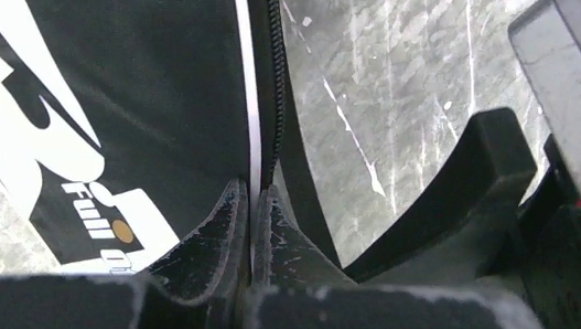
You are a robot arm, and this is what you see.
Which is nearer to the camera, would you say: the spot at pixel (458, 49) or the spot at pixel (477, 147)?
the spot at pixel (477, 147)

How much distance separates the camera from the spot at pixel (205, 257)? A rough figure will do.
0.09m

how far away is the spot at pixel (516, 95) from the camera in this shot
A rough figure will do.
0.42m

In this image, is the spot at pixel (397, 52) over 0.1m away from the camera? (Y/N)
Y

Out of the spot at pixel (304, 125) and the spot at pixel (481, 276), which is closer in?
the spot at pixel (481, 276)

